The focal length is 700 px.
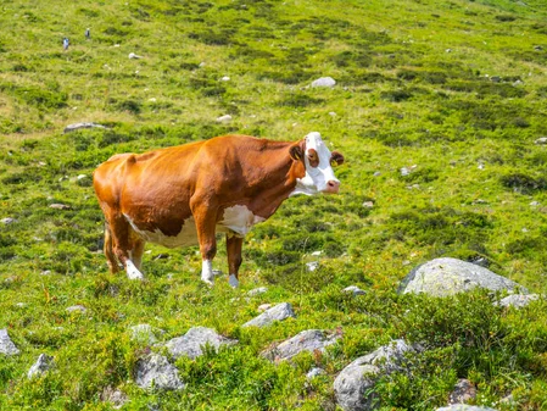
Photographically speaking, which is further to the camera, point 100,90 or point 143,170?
point 100,90

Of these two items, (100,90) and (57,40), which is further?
(57,40)

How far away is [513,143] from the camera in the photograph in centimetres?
2765

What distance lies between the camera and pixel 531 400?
568 centimetres

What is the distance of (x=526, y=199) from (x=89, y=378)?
58.2 feet

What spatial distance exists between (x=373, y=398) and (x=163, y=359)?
87.3 inches

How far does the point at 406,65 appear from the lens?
4413 cm

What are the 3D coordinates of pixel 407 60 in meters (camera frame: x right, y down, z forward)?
(8.70, -9.41, 45.41)

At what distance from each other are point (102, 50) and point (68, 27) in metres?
6.19

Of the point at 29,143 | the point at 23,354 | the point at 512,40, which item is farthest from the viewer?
the point at 512,40

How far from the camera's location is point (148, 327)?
304 inches

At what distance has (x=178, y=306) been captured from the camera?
9440 mm

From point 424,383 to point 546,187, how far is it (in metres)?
18.4

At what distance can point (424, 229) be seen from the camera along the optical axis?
64.3 ft

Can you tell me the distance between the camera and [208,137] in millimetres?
30347

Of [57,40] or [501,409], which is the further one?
[57,40]

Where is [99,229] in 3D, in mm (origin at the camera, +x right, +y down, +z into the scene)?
(-4927, 689, 19744)

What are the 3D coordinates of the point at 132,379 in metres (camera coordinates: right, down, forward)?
(-1.39, 1.71, 6.86)

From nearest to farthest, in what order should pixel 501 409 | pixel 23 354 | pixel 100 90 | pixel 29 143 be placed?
pixel 501 409 < pixel 23 354 < pixel 29 143 < pixel 100 90

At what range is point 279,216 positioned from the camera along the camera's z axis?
2191cm

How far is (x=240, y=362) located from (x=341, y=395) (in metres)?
1.21

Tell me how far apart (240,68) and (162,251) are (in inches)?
1006

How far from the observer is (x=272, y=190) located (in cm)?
1174
